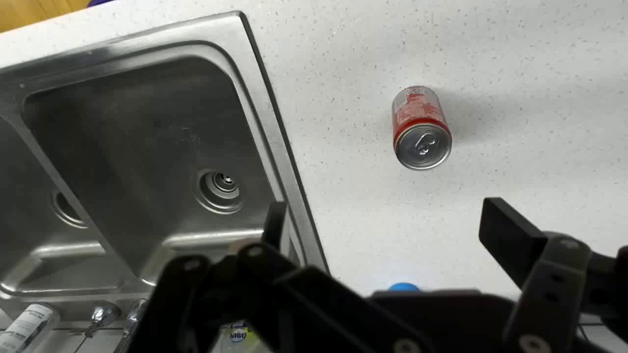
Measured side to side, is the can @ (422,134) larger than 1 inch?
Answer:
Yes
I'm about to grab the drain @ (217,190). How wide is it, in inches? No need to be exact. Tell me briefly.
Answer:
Somewhere near 4 inches.
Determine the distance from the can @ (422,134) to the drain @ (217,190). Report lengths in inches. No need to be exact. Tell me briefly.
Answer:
They're about 20 inches apart.
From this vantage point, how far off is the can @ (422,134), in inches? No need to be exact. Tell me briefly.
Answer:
It's 14 inches away.
